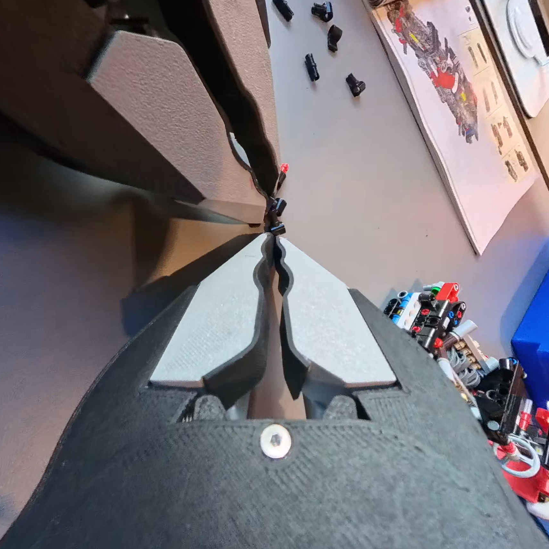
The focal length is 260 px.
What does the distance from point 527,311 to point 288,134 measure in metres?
0.349

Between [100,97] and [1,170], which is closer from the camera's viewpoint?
[100,97]

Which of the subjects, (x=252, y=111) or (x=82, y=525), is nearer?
(x=82, y=525)

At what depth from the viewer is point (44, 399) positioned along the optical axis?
102 millimetres

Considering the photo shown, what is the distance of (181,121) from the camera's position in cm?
6.7

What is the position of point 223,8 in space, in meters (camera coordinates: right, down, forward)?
(-0.014, -0.074, 0.069)

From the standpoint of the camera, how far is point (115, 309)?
0.114m

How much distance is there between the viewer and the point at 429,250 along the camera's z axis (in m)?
0.227

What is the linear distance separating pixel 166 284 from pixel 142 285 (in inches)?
0.42

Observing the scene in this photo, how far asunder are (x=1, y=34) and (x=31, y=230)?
0.089 meters

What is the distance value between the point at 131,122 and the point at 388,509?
8.8 centimetres

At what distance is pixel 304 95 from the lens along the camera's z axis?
0.560 feet

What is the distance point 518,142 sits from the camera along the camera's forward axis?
1.056ft

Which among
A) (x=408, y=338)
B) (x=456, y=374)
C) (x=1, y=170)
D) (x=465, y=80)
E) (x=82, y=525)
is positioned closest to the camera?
(x=82, y=525)

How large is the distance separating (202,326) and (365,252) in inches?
5.69

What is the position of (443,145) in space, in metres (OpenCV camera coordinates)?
(0.160, -0.124, 0.240)

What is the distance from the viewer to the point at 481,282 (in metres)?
0.266

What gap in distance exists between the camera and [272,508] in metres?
0.043

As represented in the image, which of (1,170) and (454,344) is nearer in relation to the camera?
(1,170)

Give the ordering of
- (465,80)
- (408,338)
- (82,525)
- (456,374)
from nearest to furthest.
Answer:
1. (82,525)
2. (408,338)
3. (456,374)
4. (465,80)

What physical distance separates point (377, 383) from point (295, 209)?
0.393ft

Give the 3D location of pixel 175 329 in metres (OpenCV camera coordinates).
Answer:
(-0.030, 0.016, 0.079)

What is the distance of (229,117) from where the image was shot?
0.337ft
